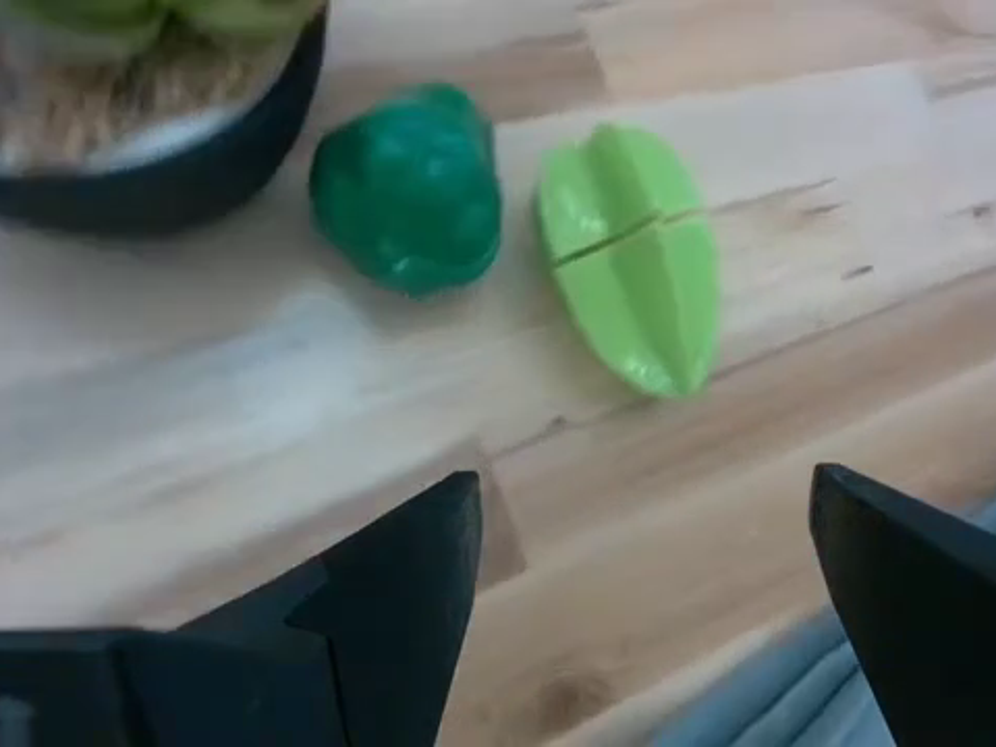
What's the remaining forward stroke to the dark-green toy pepper? Roughly is fine. Answer in a sentence. Moving straight along its axis, the tool tip reaches the level of the dark-green toy pepper after 7 centimetres.
Looking at the image, how far left or right of the fingertips is the dark-green toy pepper? Roughly is fine. Answer in a sentence. The side offset from the fingertips to the dark-green toy pepper works out to 5 centimetres to the left.
Find how much the dark-green toy pepper is above or below the end effector axis, per the wrist camera. Roughly is fine. Answer in a sentence. Relative to where the jaws point in the wrist view, the dark-green toy pepper is 5 centimetres up.
